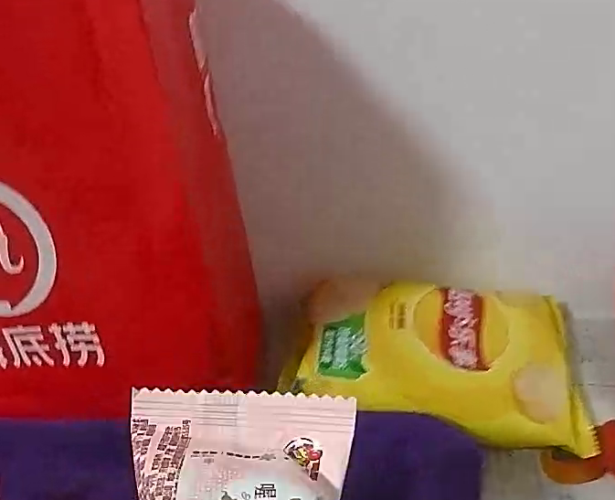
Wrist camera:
Q: Is the spot at pixel [125, 53] further back in the scene than the spot at pixel [263, 396]?
A: Yes.
Q: Is the spot at pixel [307, 468] further back in the scene than the spot at pixel [71, 120]?
A: No.
Q: Is the spot at pixel [567, 154] further back in the scene than the spot at pixel [552, 480]?
A: Yes.
Q: what is distance of the spot at pixel [94, 64] to the camera
Give it in centimetres. Leave out the unit.
A: 19.0
Q: Calculate the distance from the spot at pixel [263, 396] to the spot at pixel [567, 154]. Give it in centimetres. Leave out the unit.
A: 29.0
